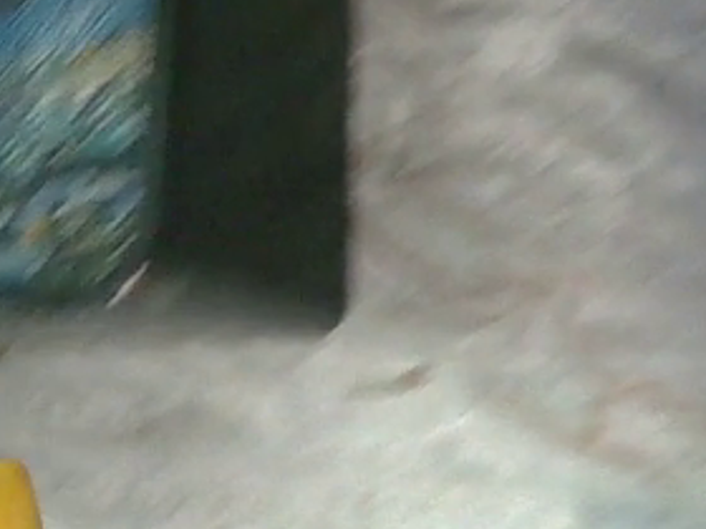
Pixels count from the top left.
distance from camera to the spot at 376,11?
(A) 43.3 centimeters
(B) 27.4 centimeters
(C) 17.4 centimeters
B
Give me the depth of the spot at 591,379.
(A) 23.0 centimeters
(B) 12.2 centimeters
A
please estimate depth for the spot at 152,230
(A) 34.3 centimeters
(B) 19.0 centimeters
B
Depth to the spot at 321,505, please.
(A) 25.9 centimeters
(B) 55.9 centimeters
A
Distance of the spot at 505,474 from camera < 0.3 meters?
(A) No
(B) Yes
B
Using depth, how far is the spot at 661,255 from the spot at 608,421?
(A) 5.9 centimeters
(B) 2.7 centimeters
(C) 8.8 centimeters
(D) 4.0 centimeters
D
